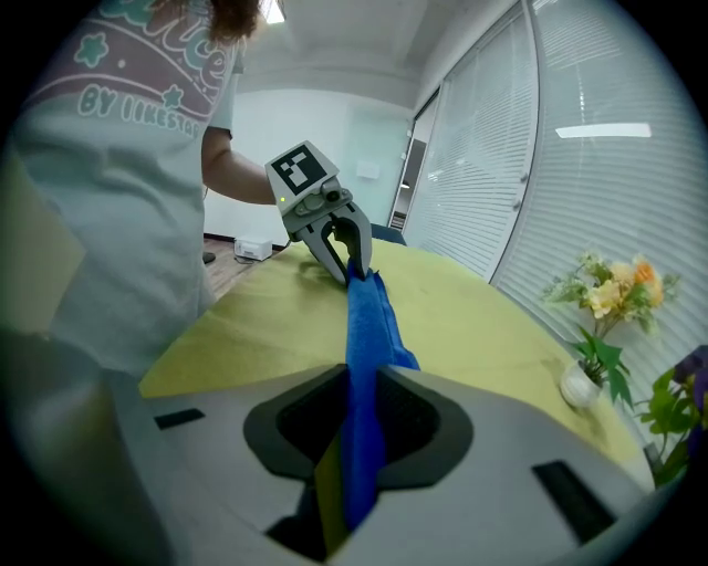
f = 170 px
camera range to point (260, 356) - 0.104 m
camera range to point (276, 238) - 2.353 m
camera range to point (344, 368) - 0.100 m
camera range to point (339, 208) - 0.222 m
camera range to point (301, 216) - 0.211 m
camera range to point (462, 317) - 0.231 m
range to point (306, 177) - 0.181 m
